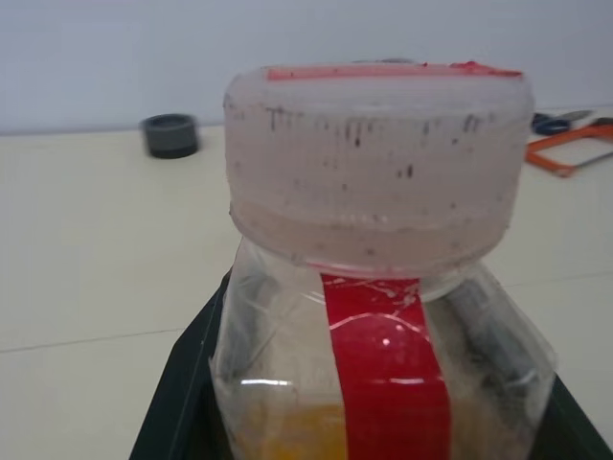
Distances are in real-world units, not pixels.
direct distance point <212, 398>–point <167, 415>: 0.8 cm
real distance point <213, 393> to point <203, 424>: 0.5 cm
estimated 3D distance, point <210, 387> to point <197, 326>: 1.4 cm
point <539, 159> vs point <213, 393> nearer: point <213, 393>
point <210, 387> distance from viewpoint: 6.3 cm
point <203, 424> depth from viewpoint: 6.1 cm
